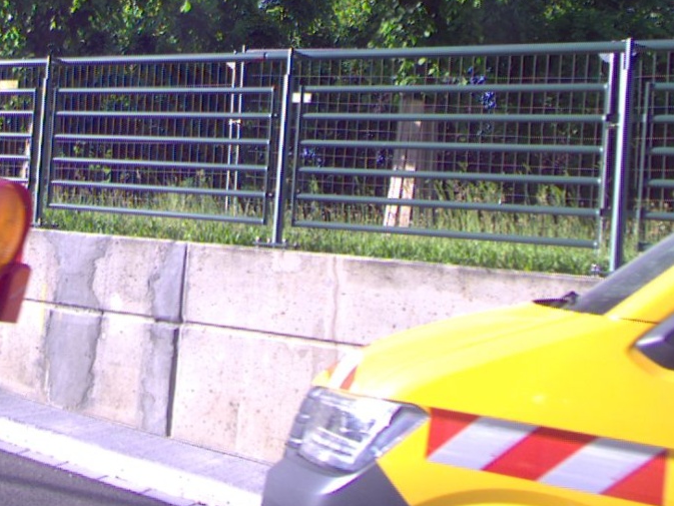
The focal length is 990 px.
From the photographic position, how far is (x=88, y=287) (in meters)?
6.53

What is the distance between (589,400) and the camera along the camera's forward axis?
2.68 m

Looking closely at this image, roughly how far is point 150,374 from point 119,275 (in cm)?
67

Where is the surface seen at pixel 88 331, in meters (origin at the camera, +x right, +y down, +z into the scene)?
(-1.64, 0.51, 6.41)

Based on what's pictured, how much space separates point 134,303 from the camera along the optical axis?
644 cm

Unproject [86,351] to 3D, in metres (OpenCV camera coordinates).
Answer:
(-1.69, 0.65, 6.54)

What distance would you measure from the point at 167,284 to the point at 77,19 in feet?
36.9

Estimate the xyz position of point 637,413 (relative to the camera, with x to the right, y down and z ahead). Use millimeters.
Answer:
(689, 365, 2635)

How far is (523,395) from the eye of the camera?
2.74m

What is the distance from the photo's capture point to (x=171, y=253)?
6337 millimetres

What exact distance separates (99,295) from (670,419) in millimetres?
4538

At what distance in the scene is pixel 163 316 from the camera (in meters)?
6.36

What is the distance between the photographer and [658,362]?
2.61 meters

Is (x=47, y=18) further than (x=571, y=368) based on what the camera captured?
Yes

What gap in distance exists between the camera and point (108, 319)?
6500 millimetres

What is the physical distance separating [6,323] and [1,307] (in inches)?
4.7

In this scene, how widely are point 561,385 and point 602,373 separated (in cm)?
10

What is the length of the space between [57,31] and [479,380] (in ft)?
48.6

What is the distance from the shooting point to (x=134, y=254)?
6.44 m
